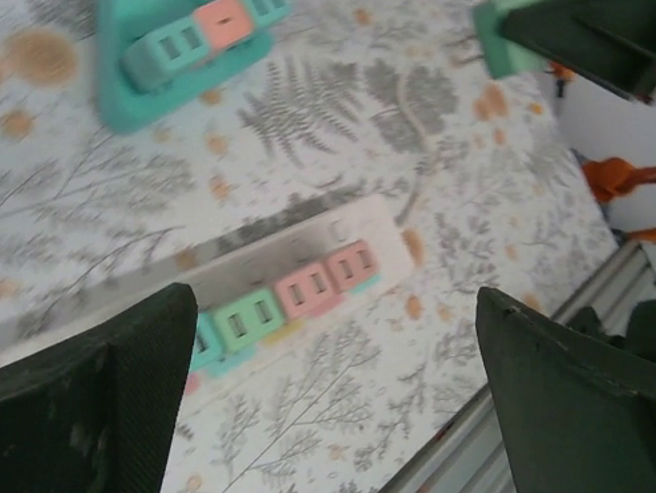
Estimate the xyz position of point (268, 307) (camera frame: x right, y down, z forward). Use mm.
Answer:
(-34, 35, 300)

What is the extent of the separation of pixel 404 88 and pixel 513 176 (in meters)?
0.180

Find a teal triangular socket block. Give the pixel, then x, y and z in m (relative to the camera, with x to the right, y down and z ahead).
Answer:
[129,69], at (-0.122, -0.109, 0.316)

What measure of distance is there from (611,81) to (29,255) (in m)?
0.342

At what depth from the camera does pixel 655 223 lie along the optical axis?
742 millimetres

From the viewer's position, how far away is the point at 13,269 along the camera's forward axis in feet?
0.976

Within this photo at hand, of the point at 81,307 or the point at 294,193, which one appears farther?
the point at 294,193

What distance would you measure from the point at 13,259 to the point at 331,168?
0.255 metres

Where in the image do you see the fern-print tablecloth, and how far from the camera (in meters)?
(348, 122), 0.485 meters

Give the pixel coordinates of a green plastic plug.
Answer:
(497, 48)

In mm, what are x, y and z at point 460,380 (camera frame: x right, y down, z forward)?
(121, 122, 478)

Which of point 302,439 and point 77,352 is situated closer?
point 77,352

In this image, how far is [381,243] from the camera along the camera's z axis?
42.5cm

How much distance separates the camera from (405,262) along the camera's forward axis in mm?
435

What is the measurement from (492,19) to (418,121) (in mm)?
266

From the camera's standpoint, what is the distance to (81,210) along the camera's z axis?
0.327m

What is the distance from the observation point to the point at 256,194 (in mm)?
406

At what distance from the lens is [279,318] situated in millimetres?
302

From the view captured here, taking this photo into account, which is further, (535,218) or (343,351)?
(535,218)

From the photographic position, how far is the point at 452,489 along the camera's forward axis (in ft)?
1.442
